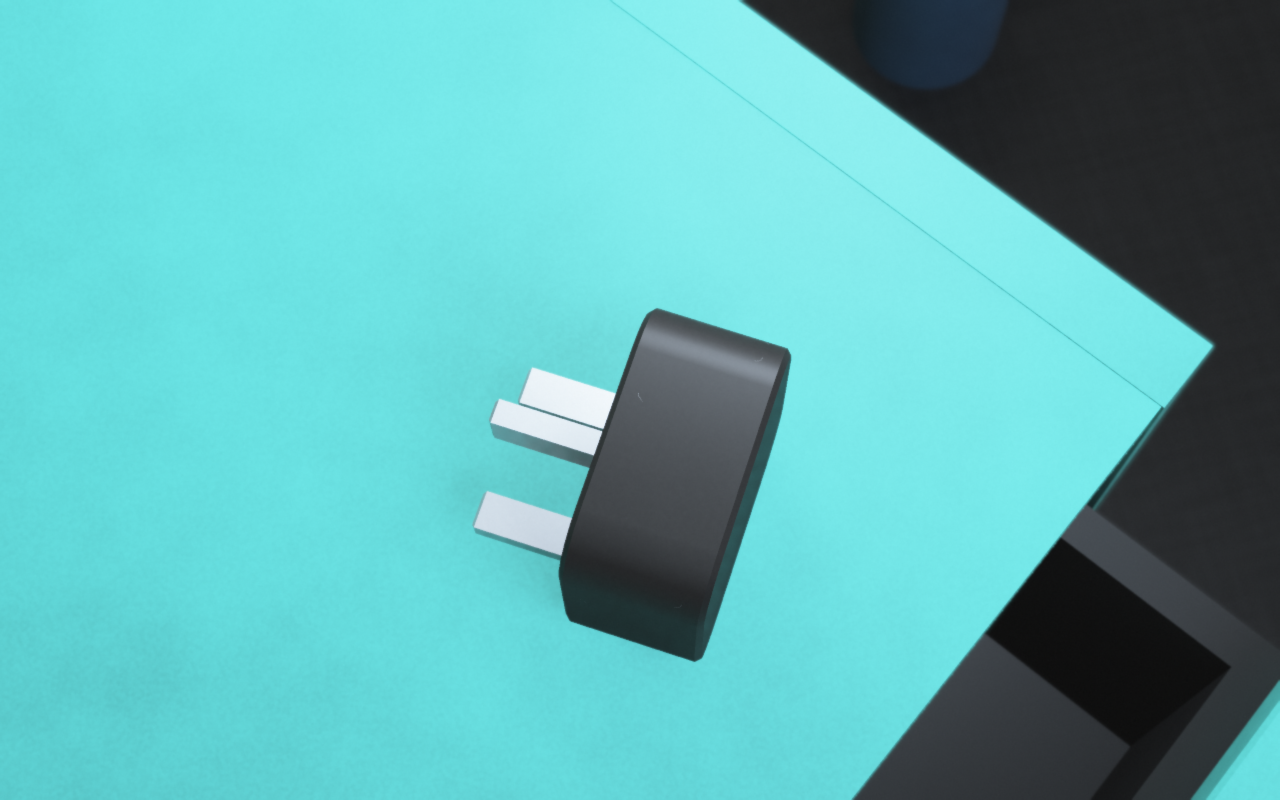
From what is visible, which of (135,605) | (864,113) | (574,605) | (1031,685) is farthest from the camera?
(1031,685)

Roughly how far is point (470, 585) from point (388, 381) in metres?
0.038

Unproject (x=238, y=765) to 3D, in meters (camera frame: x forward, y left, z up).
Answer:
(0.356, 0.065, -0.059)

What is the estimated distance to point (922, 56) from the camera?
1092mm

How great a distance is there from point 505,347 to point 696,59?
63 mm

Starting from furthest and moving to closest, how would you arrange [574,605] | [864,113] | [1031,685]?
[1031,685] > [864,113] > [574,605]

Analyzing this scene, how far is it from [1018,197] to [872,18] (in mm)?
116

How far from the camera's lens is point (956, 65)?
1.105m

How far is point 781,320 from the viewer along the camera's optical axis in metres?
0.378

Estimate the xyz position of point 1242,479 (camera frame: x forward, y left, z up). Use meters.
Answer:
(1.061, -0.289, -0.038)

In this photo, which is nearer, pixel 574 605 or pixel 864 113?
pixel 574 605

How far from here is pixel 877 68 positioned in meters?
1.126

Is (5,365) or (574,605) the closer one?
(574,605)

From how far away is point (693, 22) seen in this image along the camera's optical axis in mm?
395

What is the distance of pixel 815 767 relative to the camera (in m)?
0.355

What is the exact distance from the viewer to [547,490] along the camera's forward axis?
369 millimetres

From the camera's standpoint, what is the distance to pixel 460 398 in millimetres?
374

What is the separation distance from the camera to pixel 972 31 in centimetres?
107.3

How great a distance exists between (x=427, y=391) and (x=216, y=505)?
4.0 centimetres

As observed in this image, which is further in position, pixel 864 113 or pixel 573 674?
pixel 864 113

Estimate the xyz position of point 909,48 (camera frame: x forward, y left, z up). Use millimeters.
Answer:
(1088, -133, 173)

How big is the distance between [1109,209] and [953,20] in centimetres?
13.0

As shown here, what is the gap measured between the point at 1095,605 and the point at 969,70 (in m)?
0.731
